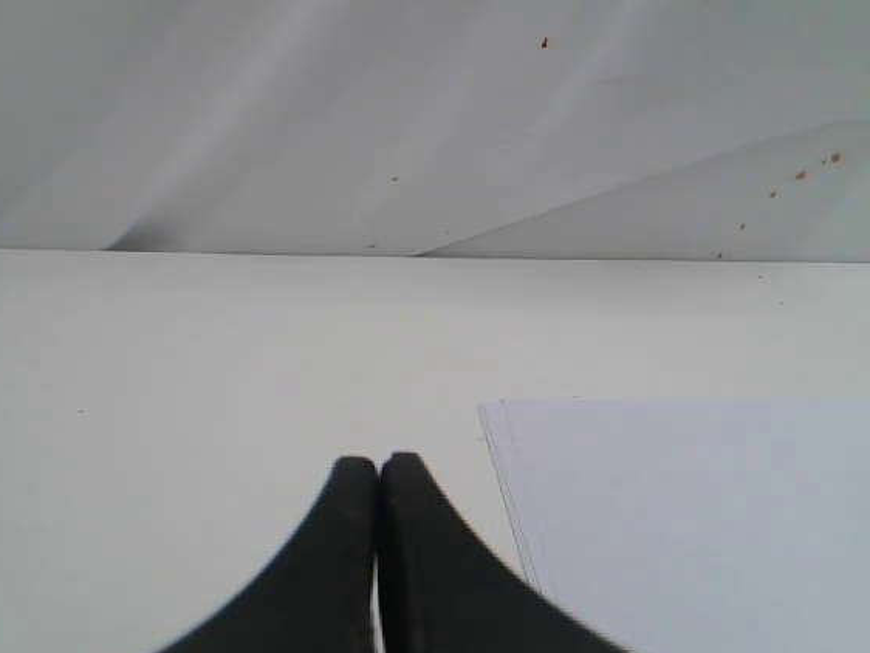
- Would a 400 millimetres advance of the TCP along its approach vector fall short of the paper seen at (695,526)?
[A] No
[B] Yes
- A
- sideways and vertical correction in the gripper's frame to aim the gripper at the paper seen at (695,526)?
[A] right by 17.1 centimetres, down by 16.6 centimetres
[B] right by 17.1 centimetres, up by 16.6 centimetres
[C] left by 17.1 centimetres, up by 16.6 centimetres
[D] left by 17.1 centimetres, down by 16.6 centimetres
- A
